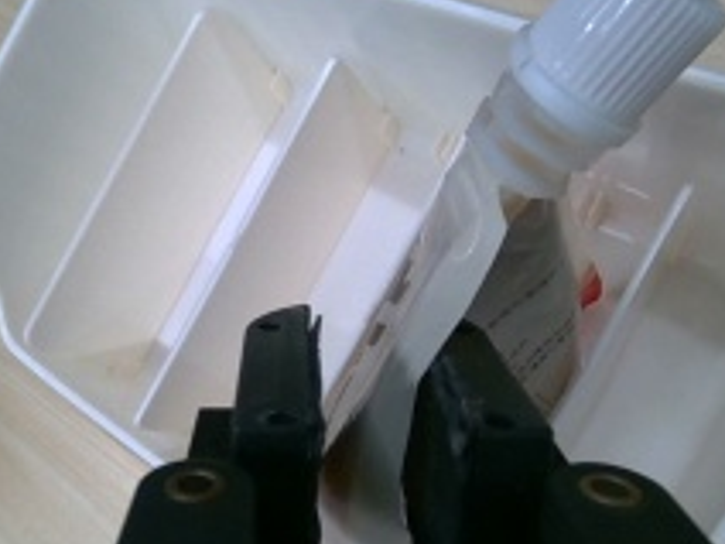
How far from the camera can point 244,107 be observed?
0.280 meters

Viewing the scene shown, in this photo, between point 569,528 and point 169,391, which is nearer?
point 569,528

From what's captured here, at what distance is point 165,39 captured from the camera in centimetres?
26.8

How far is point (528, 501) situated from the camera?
0.074m

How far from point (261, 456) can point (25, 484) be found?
267mm

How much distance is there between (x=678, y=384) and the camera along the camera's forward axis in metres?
0.225

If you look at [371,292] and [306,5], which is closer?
[306,5]

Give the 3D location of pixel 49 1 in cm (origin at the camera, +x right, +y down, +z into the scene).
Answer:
(-10.1, -8.7, 23.4)

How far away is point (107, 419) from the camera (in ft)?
0.745

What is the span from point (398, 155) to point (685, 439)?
0.131 metres

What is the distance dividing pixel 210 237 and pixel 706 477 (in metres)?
0.192

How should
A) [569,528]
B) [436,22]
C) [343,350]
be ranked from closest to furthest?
[569,528] → [436,22] → [343,350]

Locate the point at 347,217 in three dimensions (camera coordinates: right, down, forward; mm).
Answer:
(-6, -20, 271)

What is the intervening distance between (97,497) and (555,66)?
0.267 m

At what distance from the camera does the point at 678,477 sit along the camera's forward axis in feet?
0.715

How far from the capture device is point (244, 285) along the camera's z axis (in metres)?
0.232

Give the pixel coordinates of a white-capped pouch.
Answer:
(514, 268)

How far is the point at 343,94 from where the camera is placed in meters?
0.235
